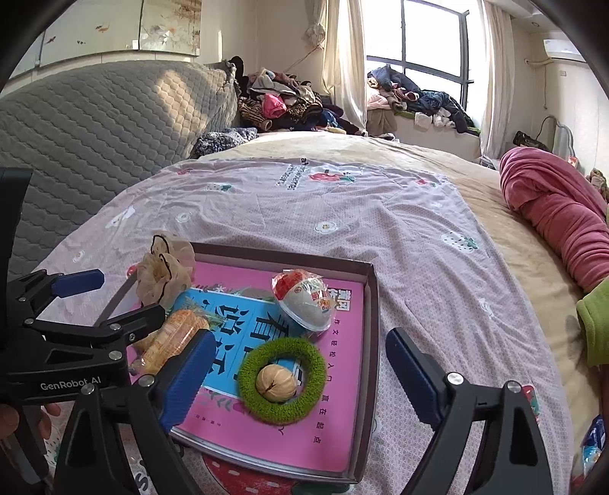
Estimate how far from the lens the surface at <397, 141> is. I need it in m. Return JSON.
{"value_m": 1.85}
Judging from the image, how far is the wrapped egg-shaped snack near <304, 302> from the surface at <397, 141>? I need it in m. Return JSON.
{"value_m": 2.23}
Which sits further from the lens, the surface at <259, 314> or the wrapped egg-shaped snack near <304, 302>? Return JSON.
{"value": "surface at <259, 314>"}
